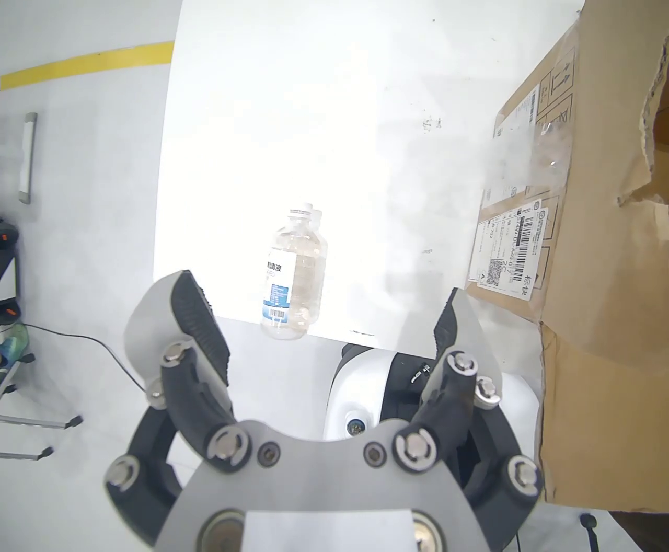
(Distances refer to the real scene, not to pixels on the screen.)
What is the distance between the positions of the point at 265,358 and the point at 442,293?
2.819 ft

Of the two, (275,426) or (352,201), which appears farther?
(275,426)

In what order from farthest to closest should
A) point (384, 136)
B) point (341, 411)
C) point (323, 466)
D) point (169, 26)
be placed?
point (169, 26)
point (341, 411)
point (384, 136)
point (323, 466)

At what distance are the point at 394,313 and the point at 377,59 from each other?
349 mm

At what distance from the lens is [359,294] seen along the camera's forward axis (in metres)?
0.362

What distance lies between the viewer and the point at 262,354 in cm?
103.2

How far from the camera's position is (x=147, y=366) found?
83mm

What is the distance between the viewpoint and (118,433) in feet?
4.060

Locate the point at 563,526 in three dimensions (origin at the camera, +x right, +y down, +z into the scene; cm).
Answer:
(103.1, 107.9, 90.8)

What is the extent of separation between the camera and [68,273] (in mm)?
1190

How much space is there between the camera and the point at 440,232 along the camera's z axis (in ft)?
1.097

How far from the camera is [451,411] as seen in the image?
0.220 feet

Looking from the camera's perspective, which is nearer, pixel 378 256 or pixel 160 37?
pixel 378 256

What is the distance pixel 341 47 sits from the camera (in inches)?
13.02

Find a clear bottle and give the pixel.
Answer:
(292, 277)

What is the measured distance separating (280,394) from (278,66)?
1.055 meters

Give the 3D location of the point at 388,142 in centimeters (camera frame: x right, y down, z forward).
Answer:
(8.5, -18.3, 33.4)

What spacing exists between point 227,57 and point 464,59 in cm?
34.0
